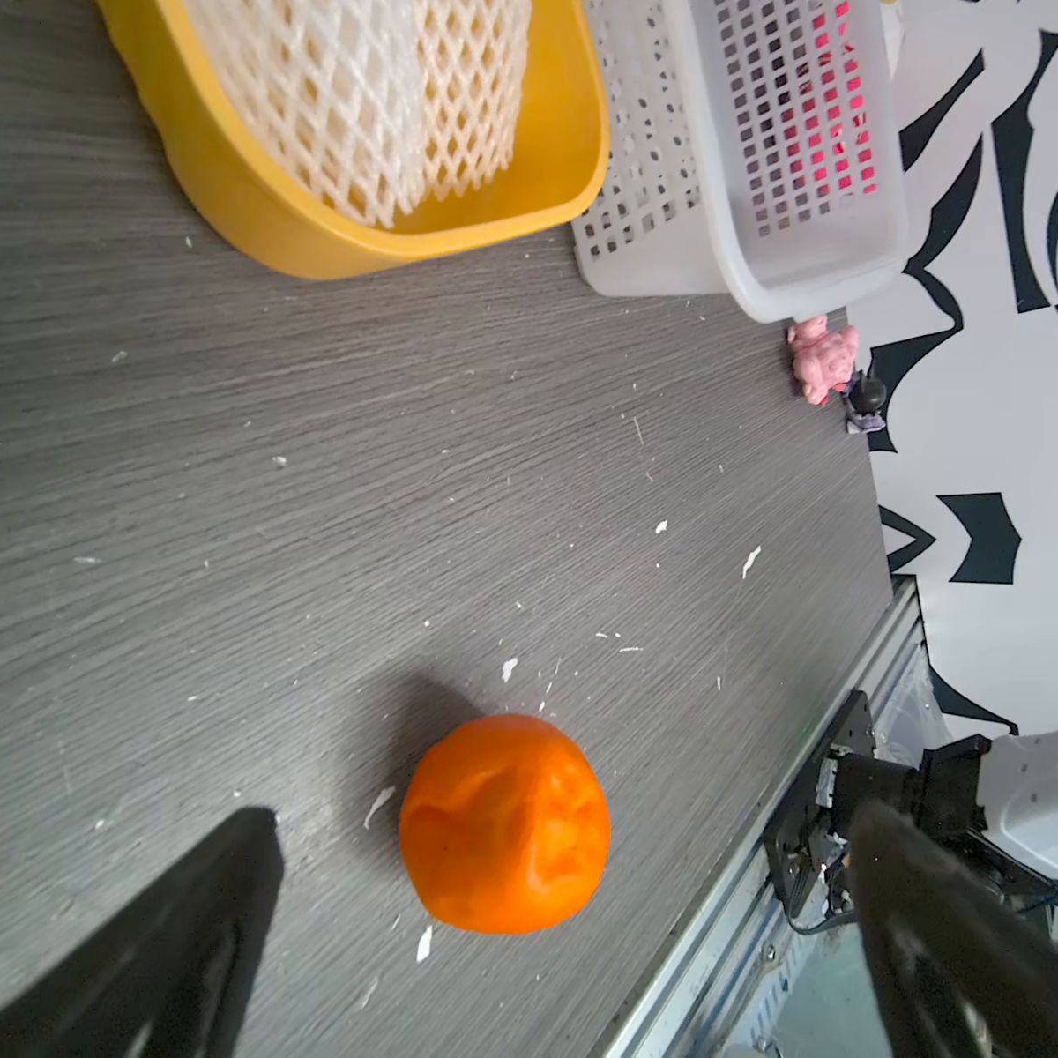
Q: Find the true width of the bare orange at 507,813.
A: 7.7 cm.
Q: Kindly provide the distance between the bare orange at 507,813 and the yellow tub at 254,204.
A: 19.0 cm.
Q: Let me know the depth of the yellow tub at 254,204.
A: 16.2 cm.
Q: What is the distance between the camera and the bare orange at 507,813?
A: 19.8 cm.
